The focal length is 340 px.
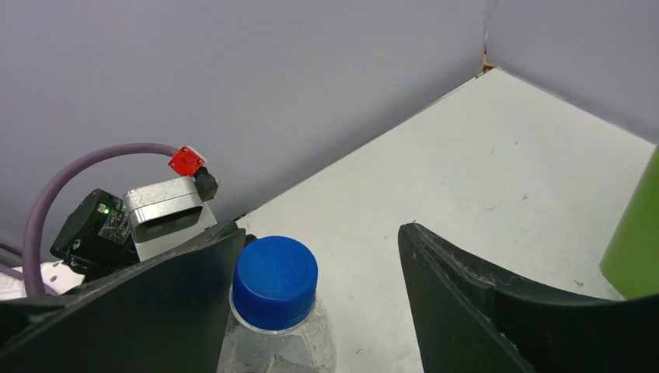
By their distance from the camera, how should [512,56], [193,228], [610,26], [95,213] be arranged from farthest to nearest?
[512,56] → [610,26] → [95,213] → [193,228]

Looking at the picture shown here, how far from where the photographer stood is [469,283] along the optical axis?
8.0 cm

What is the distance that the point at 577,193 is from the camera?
1.770 ft

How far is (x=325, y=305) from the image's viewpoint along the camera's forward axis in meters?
0.551

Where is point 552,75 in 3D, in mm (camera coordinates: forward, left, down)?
(673, -456, -223)

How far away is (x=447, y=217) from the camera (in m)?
0.583

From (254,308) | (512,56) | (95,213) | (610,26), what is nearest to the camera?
(254,308)

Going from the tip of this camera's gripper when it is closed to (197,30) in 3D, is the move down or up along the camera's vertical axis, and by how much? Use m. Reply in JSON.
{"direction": "up", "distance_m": 0.257}

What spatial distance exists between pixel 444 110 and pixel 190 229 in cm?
65.9

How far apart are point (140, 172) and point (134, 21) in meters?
0.259

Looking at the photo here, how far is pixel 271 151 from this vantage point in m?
0.716

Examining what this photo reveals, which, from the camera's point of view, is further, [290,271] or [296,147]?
[296,147]

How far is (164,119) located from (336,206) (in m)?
0.349

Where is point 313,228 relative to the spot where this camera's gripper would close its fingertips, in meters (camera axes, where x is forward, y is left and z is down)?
(0.507, 0.023, 0.063)

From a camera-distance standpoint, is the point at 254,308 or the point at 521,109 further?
the point at 521,109

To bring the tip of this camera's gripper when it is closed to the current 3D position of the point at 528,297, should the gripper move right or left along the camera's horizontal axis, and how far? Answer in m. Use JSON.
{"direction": "right", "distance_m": 0.043}

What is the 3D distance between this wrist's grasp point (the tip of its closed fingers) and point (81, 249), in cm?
22.0

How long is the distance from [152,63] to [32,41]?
141mm

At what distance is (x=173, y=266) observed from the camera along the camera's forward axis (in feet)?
0.298

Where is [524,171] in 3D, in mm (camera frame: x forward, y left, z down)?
(594, -350, -26)

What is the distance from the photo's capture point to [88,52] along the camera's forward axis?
0.470 metres

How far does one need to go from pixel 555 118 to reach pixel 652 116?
0.445ft

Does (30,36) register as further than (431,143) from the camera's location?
No

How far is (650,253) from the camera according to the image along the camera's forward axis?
35.5cm

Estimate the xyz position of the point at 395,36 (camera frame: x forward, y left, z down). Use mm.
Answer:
(679, -139, -303)

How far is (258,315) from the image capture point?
0.117 metres

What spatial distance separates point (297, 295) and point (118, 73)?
1.757 feet
